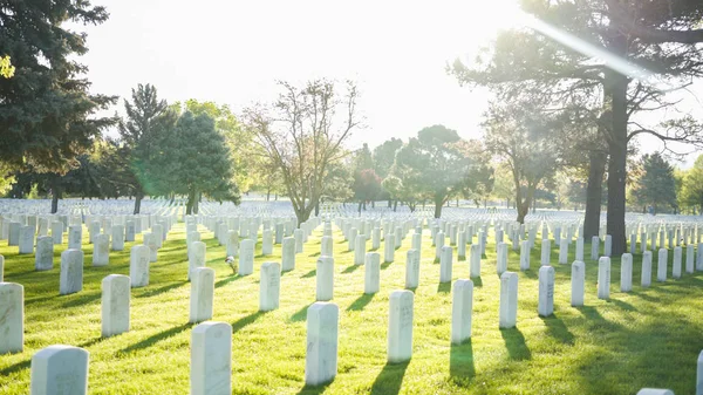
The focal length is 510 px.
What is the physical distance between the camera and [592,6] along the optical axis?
48.5ft

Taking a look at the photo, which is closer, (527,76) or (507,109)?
(527,76)

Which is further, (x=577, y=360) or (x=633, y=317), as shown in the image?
(x=633, y=317)

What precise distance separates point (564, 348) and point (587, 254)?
12597 mm

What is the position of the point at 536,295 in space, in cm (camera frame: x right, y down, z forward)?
(339, 181, 940)

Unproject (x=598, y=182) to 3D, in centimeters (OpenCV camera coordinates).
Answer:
(1101, -68, 2284)

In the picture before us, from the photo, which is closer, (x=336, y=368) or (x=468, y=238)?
(x=336, y=368)

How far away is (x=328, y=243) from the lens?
13.8 metres

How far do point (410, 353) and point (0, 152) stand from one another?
13694mm

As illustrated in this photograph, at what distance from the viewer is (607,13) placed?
10594mm

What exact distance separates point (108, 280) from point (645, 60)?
51.6 ft

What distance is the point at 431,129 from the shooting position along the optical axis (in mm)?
45594

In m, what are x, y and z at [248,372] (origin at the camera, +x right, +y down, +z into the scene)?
(-0.98, 1.67, 4.90)

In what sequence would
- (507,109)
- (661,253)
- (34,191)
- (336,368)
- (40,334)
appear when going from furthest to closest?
(34,191) → (507,109) → (661,253) → (40,334) → (336,368)

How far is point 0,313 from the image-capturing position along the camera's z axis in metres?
5.40

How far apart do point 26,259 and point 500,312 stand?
10.9 meters

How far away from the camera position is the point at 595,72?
17422mm

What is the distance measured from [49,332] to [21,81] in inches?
390

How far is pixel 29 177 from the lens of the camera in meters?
33.9

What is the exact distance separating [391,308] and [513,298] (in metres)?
2.42

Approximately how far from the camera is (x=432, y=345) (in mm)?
6160

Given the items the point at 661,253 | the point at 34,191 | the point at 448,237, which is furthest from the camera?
the point at 34,191

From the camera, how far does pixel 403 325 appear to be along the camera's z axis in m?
5.33
